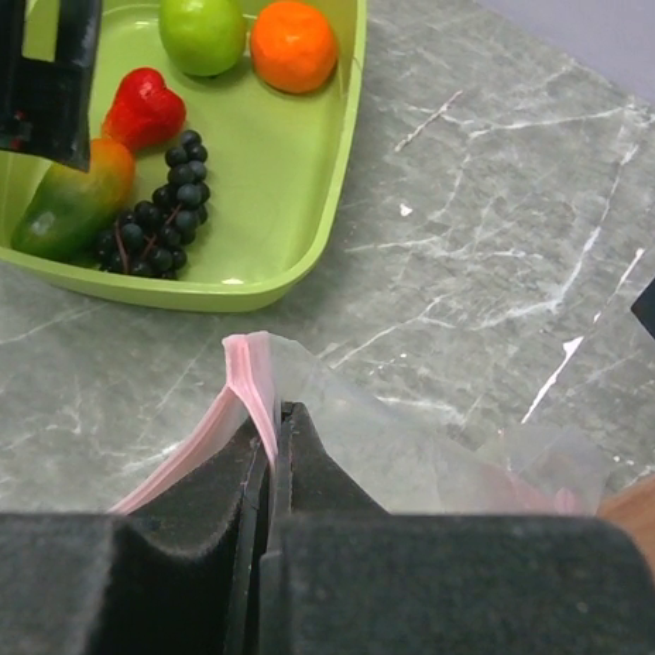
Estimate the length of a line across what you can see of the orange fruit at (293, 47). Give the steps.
Physical size: about 8.1 cm
Opposite edges: (251, 33), (337, 62)
Size in the image = sqrt((337 - 251)^2 + (62 - 33)^2) = 91 px
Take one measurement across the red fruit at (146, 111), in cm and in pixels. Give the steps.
Physical size: about 5.9 cm
Opposite edges: (116, 96), (181, 129)
Size in the image = sqrt((181 - 116)^2 + (129 - 96)^2) = 73 px
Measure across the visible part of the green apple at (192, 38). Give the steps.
Physical size: about 7.4 cm
Opposite edges: (161, 38), (246, 38)
Size in the image = 246 - 161 = 85 px
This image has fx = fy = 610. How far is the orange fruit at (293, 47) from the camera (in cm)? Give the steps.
Distance from the camera = focal length * physical size / size in the image = 610 * 8.1 / 91 = 54.3 cm
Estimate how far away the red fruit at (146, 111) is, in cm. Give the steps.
Distance from the camera = focal length * physical size / size in the image = 610 * 5.9 / 73 = 49.3 cm
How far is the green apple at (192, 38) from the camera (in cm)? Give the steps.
Distance from the camera = focal length * physical size / size in the image = 610 * 7.4 / 85 = 53.1 cm
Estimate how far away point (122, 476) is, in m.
0.428
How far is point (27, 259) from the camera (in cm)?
40.6
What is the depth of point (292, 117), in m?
0.563
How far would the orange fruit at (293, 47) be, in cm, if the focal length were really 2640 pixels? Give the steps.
Distance from the camera = focal length * physical size / size in the image = 2640 * 8.1 / 91 = 235.0 cm
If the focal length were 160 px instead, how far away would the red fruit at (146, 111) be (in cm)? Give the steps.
Distance from the camera = focal length * physical size / size in the image = 160 * 5.9 / 73 = 12.9 cm
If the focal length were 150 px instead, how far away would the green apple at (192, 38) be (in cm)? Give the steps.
Distance from the camera = focal length * physical size / size in the image = 150 * 7.4 / 85 = 13.1 cm
